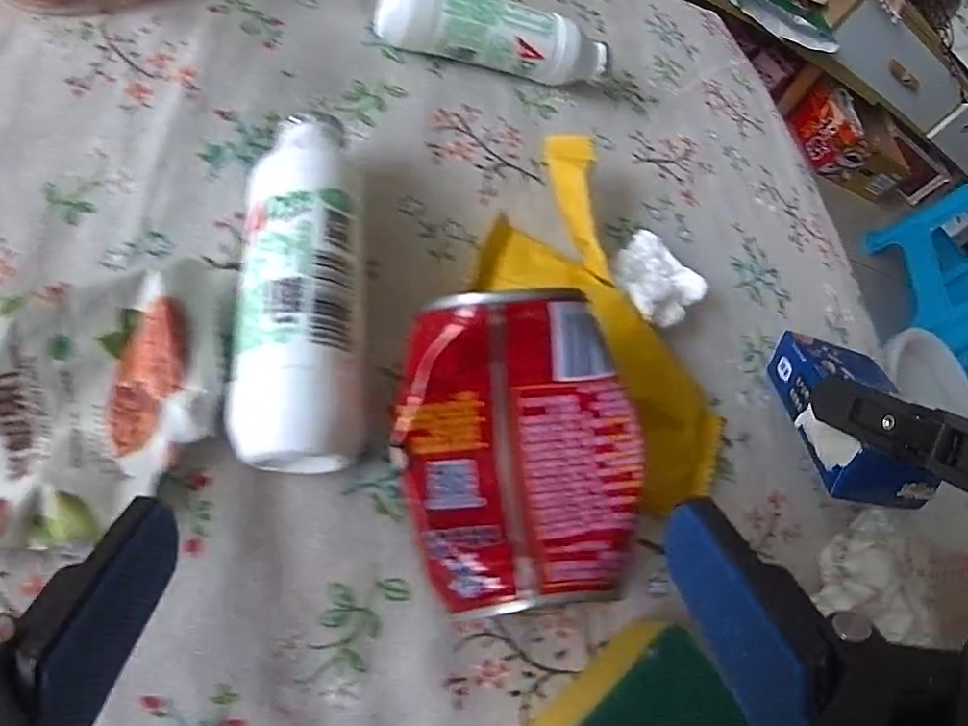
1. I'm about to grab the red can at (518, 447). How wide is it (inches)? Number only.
2.5
